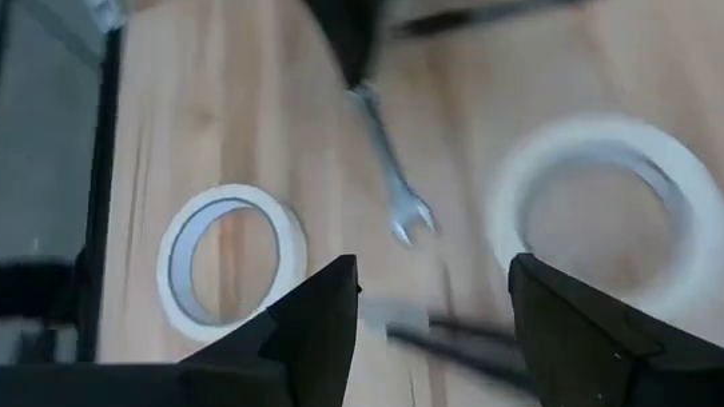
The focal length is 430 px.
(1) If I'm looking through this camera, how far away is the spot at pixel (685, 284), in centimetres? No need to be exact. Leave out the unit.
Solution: 20
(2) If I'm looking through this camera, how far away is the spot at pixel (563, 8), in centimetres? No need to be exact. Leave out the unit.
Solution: 26
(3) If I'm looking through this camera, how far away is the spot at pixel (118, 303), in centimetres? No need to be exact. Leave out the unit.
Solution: 32
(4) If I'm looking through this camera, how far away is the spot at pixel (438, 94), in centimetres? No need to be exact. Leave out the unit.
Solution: 28
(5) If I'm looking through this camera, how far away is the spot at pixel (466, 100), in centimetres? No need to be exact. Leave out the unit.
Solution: 27
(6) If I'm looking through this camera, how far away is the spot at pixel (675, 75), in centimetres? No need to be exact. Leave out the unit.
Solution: 23
